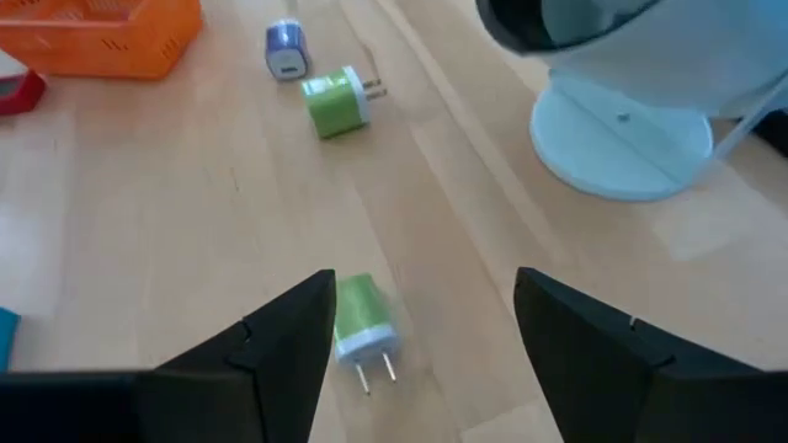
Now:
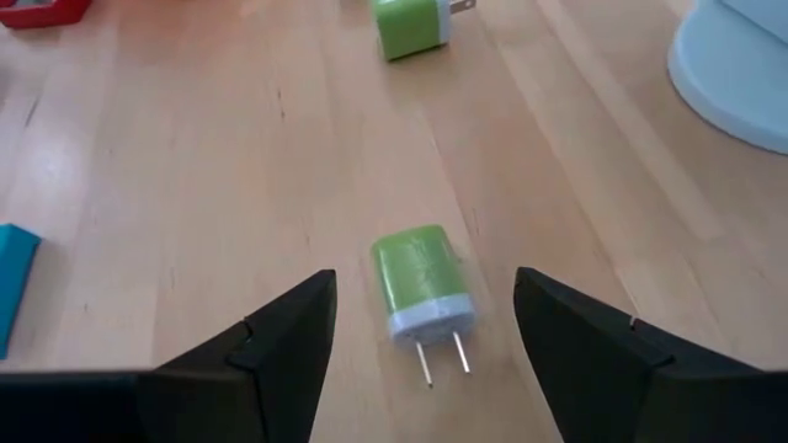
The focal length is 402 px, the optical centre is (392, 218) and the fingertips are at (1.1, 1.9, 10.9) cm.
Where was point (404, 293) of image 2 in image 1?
[345, 326]
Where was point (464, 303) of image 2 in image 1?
[388, 329]
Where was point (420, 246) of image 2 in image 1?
[354, 289]
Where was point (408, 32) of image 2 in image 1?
[334, 117]
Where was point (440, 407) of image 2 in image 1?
[377, 410]
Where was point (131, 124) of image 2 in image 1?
[95, 205]
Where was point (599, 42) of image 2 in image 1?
[483, 117]
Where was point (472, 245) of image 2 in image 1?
[394, 282]
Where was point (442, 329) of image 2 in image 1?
[374, 351]
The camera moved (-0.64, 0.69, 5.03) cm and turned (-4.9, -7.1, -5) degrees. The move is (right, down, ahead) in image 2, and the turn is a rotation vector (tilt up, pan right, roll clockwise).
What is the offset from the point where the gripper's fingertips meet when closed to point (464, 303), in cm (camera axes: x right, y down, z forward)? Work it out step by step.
In image 1: (388, 329)
Lens distortion: small
Without the rotation = (388, 329) rotated by (4.9, 7.1, 5) degrees = (429, 295)
Shift in x = 429 - 464 = -35 px
Pixels from centre = 429 - 392 = 37 px
Depth = (focal length · move right - pixels from centre · move ahead) / shift = (402 · (-0.64) - 37 · 5.03) / (-35) = (-257.28 - 186.11) / (-35) = -443.39 / (-35) = 12.7 cm
Right of the camera = (x - centre x) · depth / focal length = (464 - 392) · 12.7 / 402 = 2.3 cm
Down from the camera = (y - centre y) · depth / focal length = (303 - 218) · 12.7 / 402 = 2.7 cm
Offset = (right, down, depth) - fingertips = (2.3, 2.7, 12.7) - (1.1, 1.9, 10.9) = (1.2, 0.8, 1.8) cm
If I closed now, would that point be between the fingertips? maybe
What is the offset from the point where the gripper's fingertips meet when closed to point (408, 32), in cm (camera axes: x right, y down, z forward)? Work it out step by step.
In image 1: (334, 117)
Lens distortion: small
Without the rotation = (334, 117) rotated by (4.9, 7.1, 5) degrees = (394, 78)
Shift in y = 78 - 32 = 46 px
Pixels from centre = 78 - 218 = -140 px
Depth = (focal length · move down - pixels from centre · move ahead) / shift = (402 · 0.69 - (-140) · 5.03) / 46 = (277.38 - (-704.2)) / 46 = 981.58 / 46 = 21.3 cm
Right of the camera = (x - centre x) · depth / focal length = (408 - 392) · 21.3 / 402 = 0.8 cm
Down from the camera = (y - centre y) · depth / focal length = (32 - 218) · 21.3 / 402 = -9.9 cm
Offset = (right, down, depth) - fingertips = (0.8, -9.9, 21.3) - (1.1, 1.9, 10.9) = (-0.3, -11.8, 10.4) cm
If I closed now, would that point be between the fingertips? no
